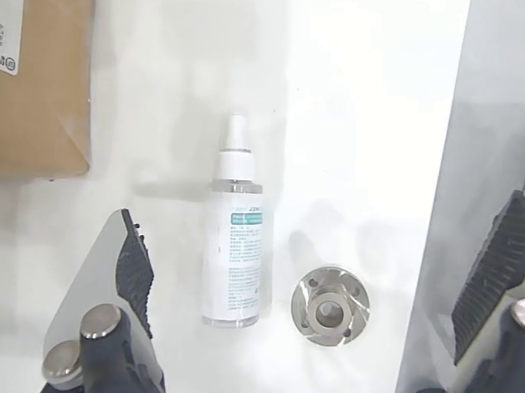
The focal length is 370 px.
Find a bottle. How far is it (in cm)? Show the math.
Position in the image: (233, 233)
Edges: (229, 327), (237, 114)
Apparent size = √((237 - 229)² + (327 - 114)²) = 213 px
Physical size ≈ 14.4 cm
Distance from the camera = focal length · physical size / apparent size = 370 · 14.4 / 213 = 25.0 cm
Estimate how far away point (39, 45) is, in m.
0.231
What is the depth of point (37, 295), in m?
0.293
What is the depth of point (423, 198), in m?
0.264
